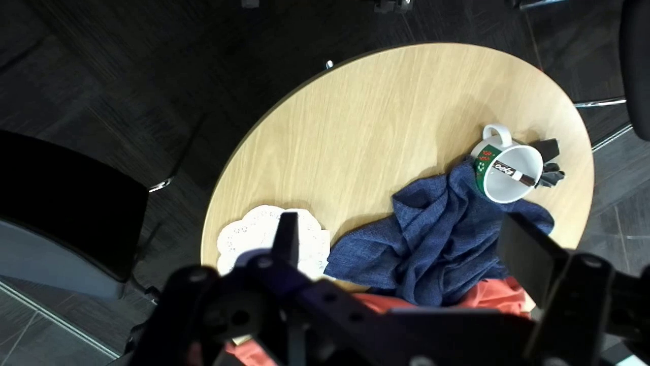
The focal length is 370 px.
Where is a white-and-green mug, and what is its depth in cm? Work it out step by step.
Location: (499, 181)
Edge pixels: (474, 147), (532, 189)
Size in pixels = sqrt((532 - 474)^2 + (189 - 147)^2) = 72 px
Real size ≈ 13.5 cm
Depth = focal length * real size / size in pixels = 370 * 13.5 / 72 = 69.4 cm
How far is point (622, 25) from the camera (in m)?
1.02
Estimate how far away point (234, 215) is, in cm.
72.3
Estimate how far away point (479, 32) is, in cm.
141.4
